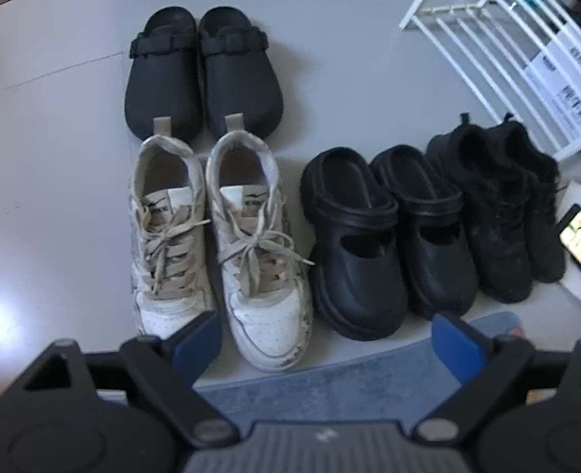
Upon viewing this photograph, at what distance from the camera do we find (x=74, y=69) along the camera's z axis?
0.555 m

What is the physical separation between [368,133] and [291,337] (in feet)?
1.151

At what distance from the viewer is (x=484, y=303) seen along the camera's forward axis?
0.534 metres

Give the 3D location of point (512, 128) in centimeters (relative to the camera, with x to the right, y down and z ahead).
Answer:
(35.6, -17.5, 52.4)

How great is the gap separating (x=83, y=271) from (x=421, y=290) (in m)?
0.449

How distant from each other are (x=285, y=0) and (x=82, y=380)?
78.6 centimetres

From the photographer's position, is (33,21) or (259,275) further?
(33,21)

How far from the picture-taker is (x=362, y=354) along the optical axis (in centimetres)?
48.6

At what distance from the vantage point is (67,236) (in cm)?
47.4

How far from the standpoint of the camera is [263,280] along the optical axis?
42.2 centimetres

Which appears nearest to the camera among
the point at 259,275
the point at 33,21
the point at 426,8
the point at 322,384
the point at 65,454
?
the point at 65,454

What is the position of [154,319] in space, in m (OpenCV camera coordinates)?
(-0.154, 0.093, 0.406)

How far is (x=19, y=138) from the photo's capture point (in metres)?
0.503

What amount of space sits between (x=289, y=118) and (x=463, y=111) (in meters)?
0.343

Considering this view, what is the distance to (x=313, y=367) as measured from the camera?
1.551ft

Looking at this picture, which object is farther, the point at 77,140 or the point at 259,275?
the point at 77,140

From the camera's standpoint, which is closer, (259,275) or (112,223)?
(259,275)

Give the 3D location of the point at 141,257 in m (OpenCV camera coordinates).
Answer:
(-0.162, 0.023, 0.392)

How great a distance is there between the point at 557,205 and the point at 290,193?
0.536 m

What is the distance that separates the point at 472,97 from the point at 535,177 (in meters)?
0.267

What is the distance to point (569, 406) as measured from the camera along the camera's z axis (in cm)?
5.7

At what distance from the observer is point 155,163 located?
451 mm

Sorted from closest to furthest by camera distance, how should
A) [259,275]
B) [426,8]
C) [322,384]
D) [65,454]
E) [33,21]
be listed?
[65,454] → [259,275] → [322,384] → [33,21] → [426,8]
